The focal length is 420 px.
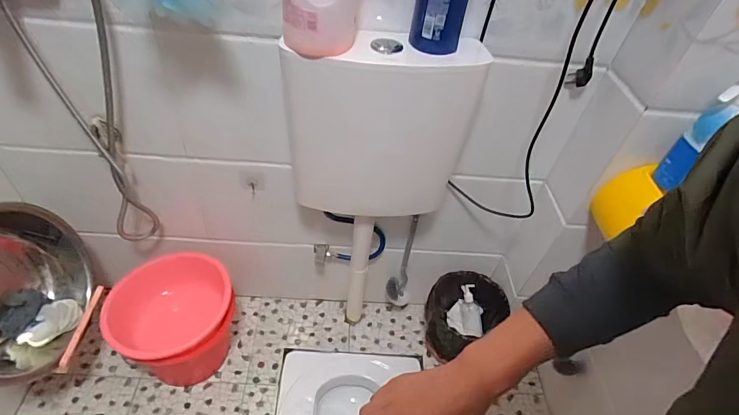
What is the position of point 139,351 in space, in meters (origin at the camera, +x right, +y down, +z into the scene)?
(-0.534, 0.336, 0.948)

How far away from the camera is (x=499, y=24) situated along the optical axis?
0.810 m

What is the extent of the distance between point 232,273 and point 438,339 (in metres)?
0.657

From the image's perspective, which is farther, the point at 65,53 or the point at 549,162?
the point at 549,162

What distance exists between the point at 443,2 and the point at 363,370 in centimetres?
102.9

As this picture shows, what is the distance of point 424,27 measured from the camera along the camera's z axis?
71.6 cm

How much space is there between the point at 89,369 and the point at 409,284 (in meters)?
0.962

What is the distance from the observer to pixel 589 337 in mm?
436

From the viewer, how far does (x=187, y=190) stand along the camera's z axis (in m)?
1.050

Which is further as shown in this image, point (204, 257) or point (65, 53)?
point (204, 257)

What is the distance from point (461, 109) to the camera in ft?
2.728

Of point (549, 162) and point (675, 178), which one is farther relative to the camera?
point (549, 162)

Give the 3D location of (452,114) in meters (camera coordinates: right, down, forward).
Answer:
(0.162, -0.182, 0.832)

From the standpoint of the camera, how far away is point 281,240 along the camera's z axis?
1198 mm

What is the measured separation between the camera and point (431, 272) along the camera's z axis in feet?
4.271

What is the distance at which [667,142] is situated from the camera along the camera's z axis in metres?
0.815

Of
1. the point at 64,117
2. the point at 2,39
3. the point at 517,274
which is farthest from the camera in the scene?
the point at 517,274

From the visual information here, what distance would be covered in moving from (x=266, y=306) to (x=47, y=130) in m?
0.768

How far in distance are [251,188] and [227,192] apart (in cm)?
6.6

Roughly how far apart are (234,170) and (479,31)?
61.7 centimetres

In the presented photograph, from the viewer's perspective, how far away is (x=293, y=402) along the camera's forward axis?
1.190m

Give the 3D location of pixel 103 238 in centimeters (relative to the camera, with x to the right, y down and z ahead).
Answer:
(-74.4, 8.7, 115.0)

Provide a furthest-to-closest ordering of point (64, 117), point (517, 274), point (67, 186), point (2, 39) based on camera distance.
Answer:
point (517, 274), point (67, 186), point (64, 117), point (2, 39)
